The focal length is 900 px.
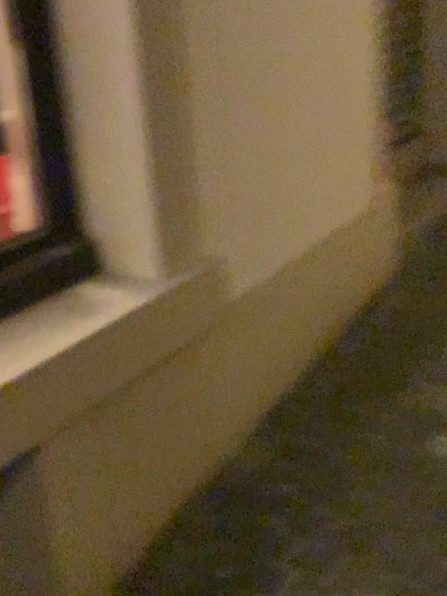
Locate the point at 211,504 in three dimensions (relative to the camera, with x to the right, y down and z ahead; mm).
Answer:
(-30, 490, 2118)

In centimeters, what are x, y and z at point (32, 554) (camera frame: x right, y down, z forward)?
(-37, 50, 172)

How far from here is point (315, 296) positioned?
284 centimetres

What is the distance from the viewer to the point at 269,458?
2265 millimetres

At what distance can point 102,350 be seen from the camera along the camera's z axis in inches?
71.4

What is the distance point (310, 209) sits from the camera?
2756 millimetres

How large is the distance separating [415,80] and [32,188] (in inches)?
104

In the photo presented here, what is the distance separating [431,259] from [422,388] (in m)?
0.93

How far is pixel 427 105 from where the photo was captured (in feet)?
13.4

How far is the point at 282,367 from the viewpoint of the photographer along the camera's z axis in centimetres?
263

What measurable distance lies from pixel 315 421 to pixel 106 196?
0.90 m

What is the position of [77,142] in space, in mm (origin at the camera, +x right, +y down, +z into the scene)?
(-297, -316, 1825)

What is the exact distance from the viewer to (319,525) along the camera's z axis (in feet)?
6.62

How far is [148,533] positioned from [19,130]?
94cm

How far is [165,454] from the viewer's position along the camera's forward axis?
7.00ft

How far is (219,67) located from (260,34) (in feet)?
0.76

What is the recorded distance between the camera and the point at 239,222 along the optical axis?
7.70 feet
